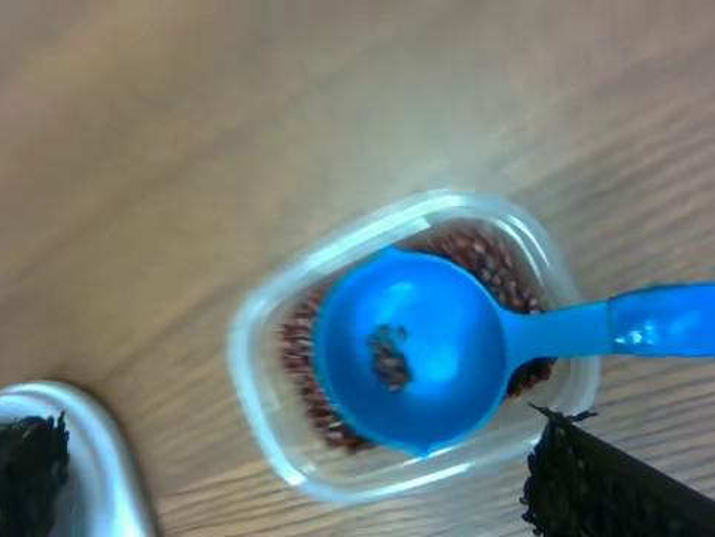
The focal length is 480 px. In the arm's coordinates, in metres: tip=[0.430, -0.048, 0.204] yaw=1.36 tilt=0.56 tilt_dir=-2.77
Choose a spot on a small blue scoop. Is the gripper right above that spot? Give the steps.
Small blue scoop: pixel (408, 293)
Where the gripper would land: (412, 339)
Offset right in the image ≈ -0.001 m
Offset up in the image ≈ 0.025 m
Image right, in the arm's axes = (cos(yaw), sin(yaw)) = (cos(1.36), sin(1.36)) = (0.209, 0.978)
Image up, in the arm's axes = (-sin(yaw), cos(yaw)) = (-0.978, 0.209)
Move = offset right × image right + offset up × image up = -0.001 × (0.209, 0.978) + 0.025 × (-0.978, 0.209) = (-0.025, 0.004) m
Goal = tip + move = (0.430, -0.048) + (-0.025, 0.004) = (0.405, -0.044) m
Length of the move = √((-0.025)² + 0.004²) = 0.025 m
Lined up (within 0.02 m)? 0.025 ≥ 0.02, so no
